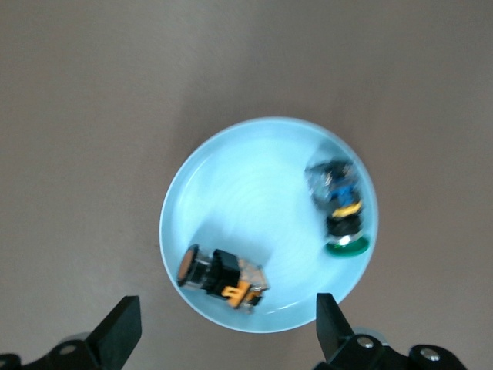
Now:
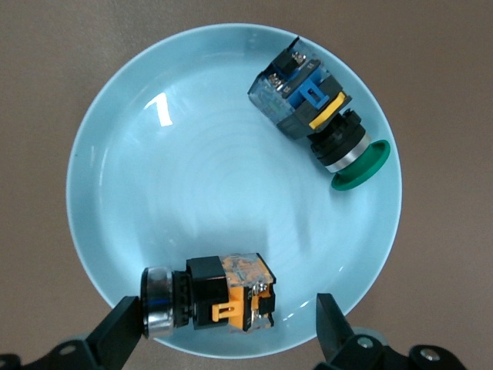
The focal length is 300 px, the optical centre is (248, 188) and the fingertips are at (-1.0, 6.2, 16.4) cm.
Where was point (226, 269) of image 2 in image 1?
[240, 267]
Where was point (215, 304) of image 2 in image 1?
[229, 285]
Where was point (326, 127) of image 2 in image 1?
[341, 220]
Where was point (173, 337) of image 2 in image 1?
[187, 291]
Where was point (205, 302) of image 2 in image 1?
[223, 282]
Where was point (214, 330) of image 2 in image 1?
[216, 300]
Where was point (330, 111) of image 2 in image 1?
[348, 211]
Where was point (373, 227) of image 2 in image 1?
[334, 283]
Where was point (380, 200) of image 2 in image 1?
[347, 271]
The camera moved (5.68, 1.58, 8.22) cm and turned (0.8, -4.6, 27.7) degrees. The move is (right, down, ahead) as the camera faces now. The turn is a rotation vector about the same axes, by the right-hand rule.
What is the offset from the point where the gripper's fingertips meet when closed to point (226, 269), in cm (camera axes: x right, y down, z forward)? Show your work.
In image 1: (240, 267)
Lens distortion: small
Corrected for the turn = (240, 267) rotated by (-0.8, 4.6, -27.7) degrees = (302, 261)
Parallax in x = 302 - 226 = 76 px
Pixels from centre = 302 - 248 = 54 px
Depth = (focal length × move right - pixels from centre × move ahead) / parallax = (300 × 5.68 - 54 × 8.22) / 76 = (1704 - 443.88) / 76 = 1260.12 / 76 = 16.6 cm
Right of the camera = (x - centre x) × depth / focal length = (226 - 248) × 16.6 / 300 = -1.2 cm
Down from the camera = (y - centre y) × depth / focal length = (269 - 188) × 16.6 / 300 = 4.5 cm
From the fingertips = (right, down, depth) - fingertips = (-1.2, 4.5, 16.6) - (-1.0, 6.2, 16.4) = (-0.2, -1.7, 0.2) cm
Between the fingers? maybe
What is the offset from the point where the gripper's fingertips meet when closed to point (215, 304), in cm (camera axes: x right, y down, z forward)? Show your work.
In image 1: (229, 285)
Lens distortion: small
Corrected for the turn = (229, 285) rotated by (-0.8, 4.6, -27.7) degrees = (301, 282)
Parallax in x = 301 - 215 = 86 px
Pixels from centre = 301 - 248 = 53 px
Depth = (focal length × move right - pixels from centre × move ahead) / parallax = (300 × 5.68 - 53 × 8.22) / 86 = (1704 - 435.66) / 86 = 1268.34 / 86 = 14.7 cm
Right of the camera = (x - centre x) × depth / focal length = (215 - 248) × 14.7 / 300 = -1.6 cm
Down from the camera = (y - centre y) × depth / focal length = (304 - 188) × 14.7 / 300 = 5.7 cm
From the fingertips = (right, down, depth) - fingertips = (-1.6, 5.7, 14.7) - (-1.0, 6.2, 16.4) = (-0.6, -0.5, -1.7) cm
Between the fingers? yes
